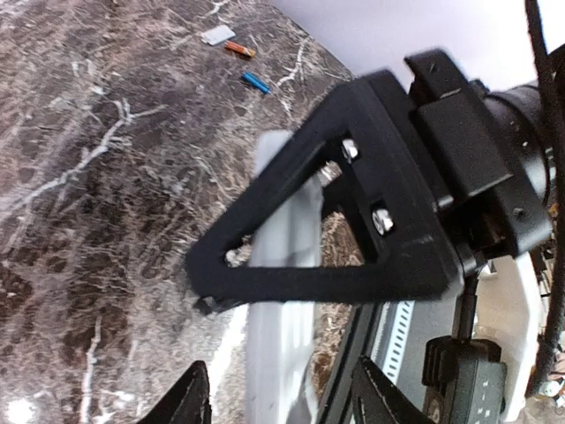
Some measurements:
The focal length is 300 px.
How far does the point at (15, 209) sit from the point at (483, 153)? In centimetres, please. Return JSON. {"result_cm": 29.6}
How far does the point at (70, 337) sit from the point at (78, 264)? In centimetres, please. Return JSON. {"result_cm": 6.0}
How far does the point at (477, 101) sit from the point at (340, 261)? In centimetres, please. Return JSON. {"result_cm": 31.1}
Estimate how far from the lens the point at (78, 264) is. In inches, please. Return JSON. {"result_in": 8.2}
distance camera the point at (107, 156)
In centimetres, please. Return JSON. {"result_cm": 24.7}
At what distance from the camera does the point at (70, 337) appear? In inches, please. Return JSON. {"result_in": 7.3}
